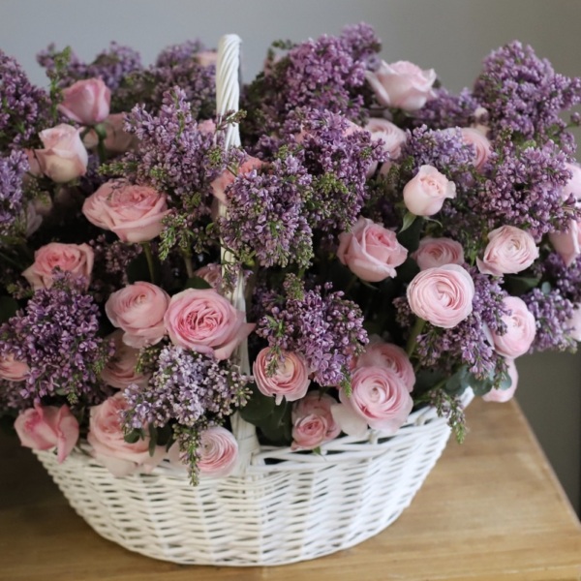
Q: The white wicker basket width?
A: 16.3 inches
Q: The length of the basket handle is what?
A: 16.3 inches
